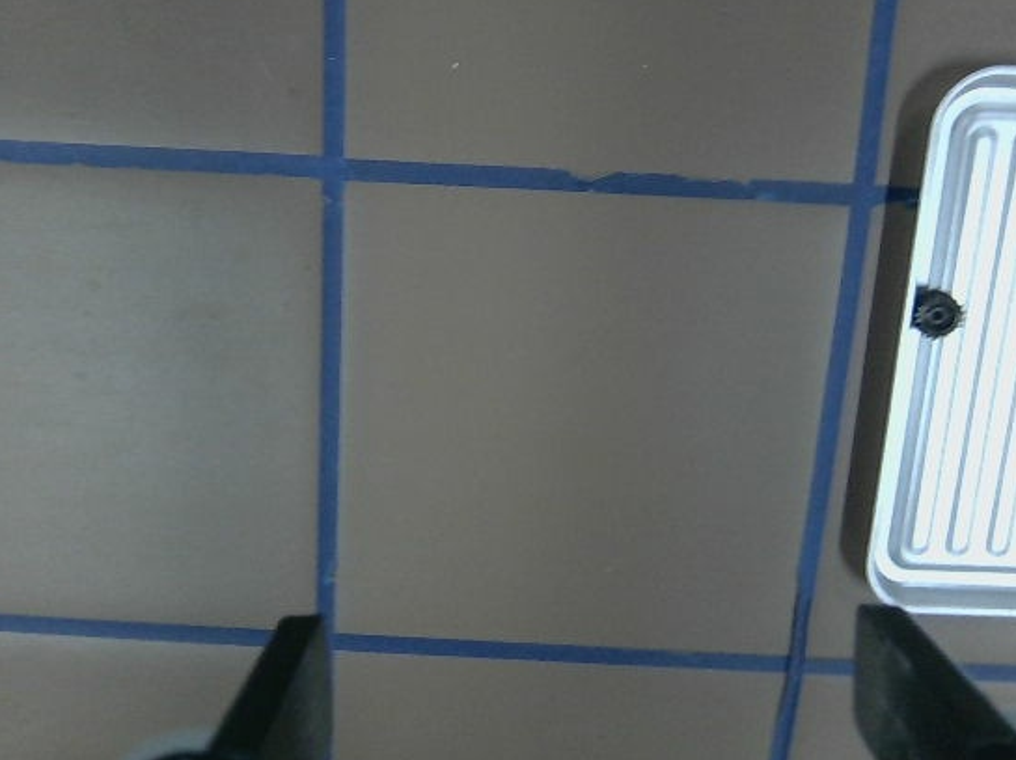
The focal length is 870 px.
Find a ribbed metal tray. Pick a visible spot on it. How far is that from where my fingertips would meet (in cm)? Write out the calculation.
Where the fingertips would meet: pixel (585, 630), depth ~ 16.0 cm
Ribbed metal tray: pixel (996, 481), depth ~ 42.4 cm
Ahead = object depth - fingertip depth = 42.4 - 16.0 = 26.4 cm
Right of the fingertips ~ 22.0 cm
Down from the fingertips ~ 2.2 cm
Distance = sqrt(ahead**2 + right**2 + down**2) = sqrt(26.4**2 + 22.0**2 + 2.2**2) = 34.4 cm
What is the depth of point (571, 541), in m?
0.436
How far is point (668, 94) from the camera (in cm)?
38.5
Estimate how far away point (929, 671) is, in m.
0.121
